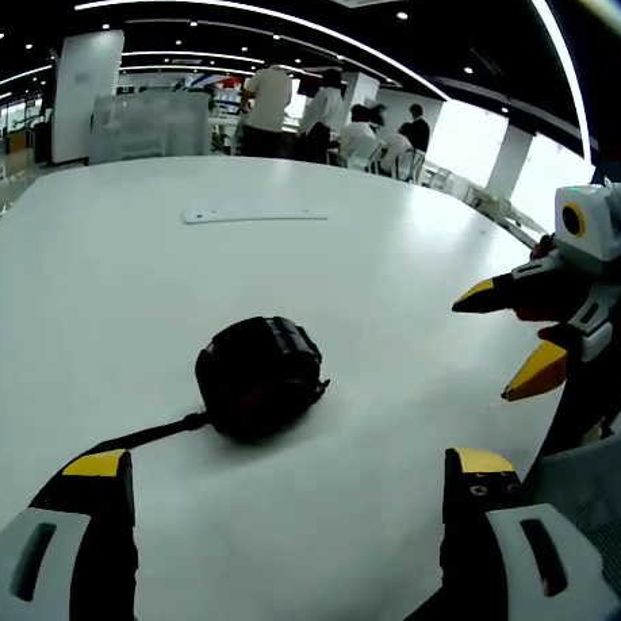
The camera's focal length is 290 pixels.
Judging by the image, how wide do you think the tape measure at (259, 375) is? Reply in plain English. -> Approximately 9 centimetres.
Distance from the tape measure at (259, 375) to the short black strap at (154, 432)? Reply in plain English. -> About 10 centimetres.
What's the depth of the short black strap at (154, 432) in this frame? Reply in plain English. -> Looks like 18 centimetres.
